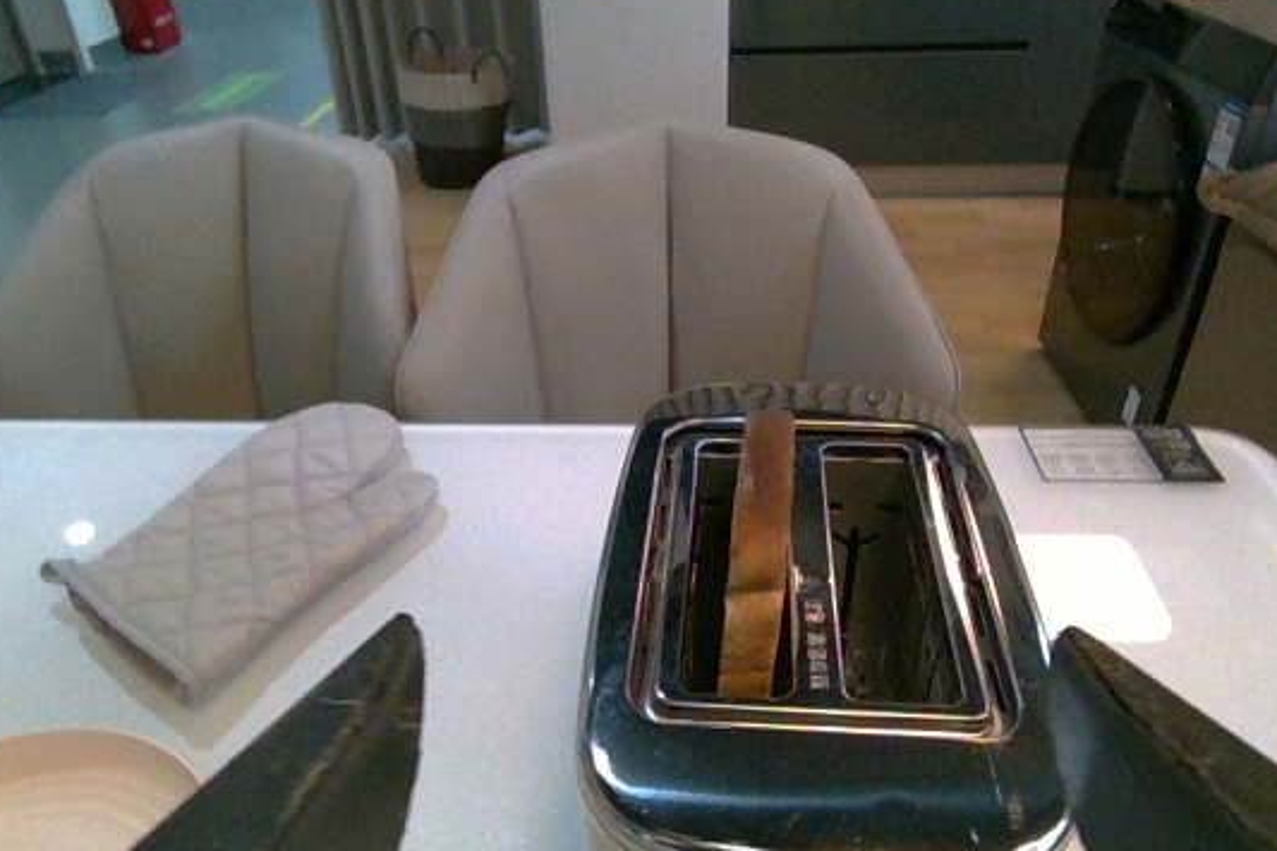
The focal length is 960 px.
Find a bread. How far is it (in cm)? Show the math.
Position in the image: (758, 550)
Opposite edges: (729, 551), (788, 556)
Size in pixels = √((788 - 729)² + (556 - 551)²) = 59 px
Actual size ≈ 1.9 cm
Depth = focal length × actual size / size in pixels = 960 × 1.9 / 59 = 30.9 cm
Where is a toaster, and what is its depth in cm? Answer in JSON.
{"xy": [820, 811], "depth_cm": 26.4}
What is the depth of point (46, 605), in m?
0.609
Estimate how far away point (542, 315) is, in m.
0.894
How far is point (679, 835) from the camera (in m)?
0.262
